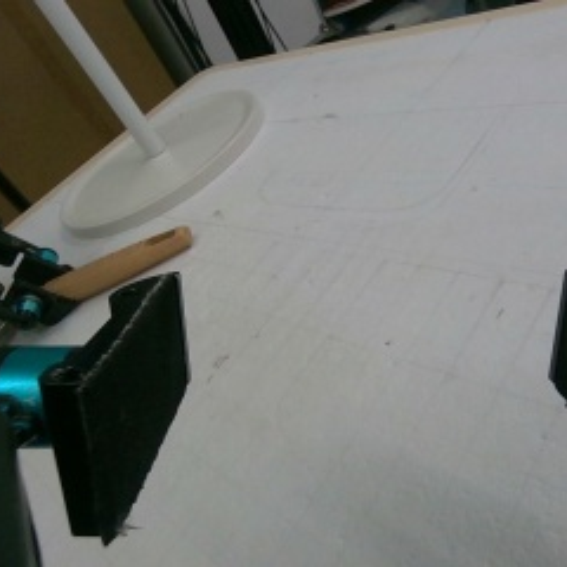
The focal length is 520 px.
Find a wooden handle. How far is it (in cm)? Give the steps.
Pixel: (131, 261)
Edges: (57, 294), (189, 236)
Apparent size = √((189 − 57)² + (294 − 236)²) = 144 px
Physical size ≈ 9.7 cm
Depth = focal length × physical size / apparent size = 520 × 9.7 / 144 = 35.0 cm
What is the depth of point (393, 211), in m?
0.269
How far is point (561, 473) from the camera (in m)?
0.144
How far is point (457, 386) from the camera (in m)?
0.178
